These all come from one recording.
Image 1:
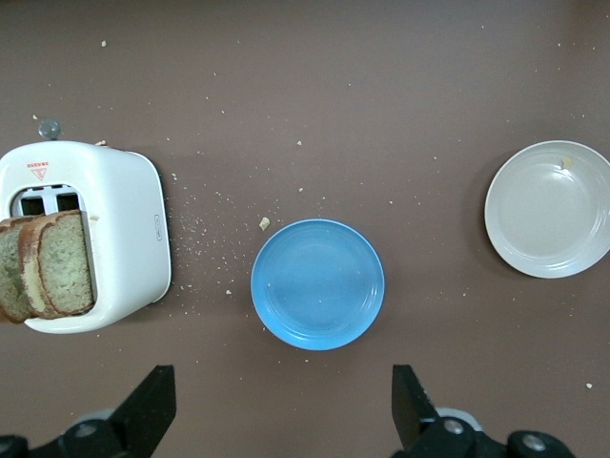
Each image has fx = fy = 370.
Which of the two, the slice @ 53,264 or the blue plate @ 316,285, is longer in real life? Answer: The blue plate.
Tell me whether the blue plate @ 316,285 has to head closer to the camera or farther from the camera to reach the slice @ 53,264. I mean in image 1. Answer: Closer.
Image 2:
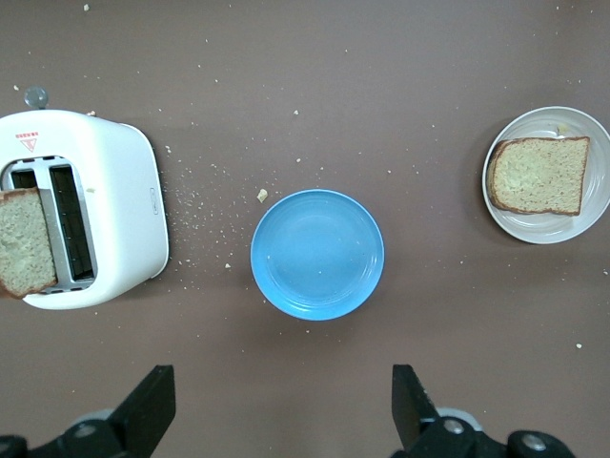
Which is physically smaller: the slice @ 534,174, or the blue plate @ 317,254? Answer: The slice.
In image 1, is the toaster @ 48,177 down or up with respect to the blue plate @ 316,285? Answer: Up.
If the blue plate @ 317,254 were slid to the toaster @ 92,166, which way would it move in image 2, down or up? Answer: Up.
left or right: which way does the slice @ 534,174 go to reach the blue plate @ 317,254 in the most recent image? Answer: Left.
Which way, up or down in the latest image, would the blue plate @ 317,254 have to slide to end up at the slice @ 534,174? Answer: Up.
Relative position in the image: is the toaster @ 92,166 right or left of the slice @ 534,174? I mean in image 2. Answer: Left.
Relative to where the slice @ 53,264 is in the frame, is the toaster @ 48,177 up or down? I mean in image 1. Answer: Up.
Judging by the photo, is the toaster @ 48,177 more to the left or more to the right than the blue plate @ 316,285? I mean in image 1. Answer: Left.
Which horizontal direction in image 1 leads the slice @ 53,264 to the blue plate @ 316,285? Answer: Right.
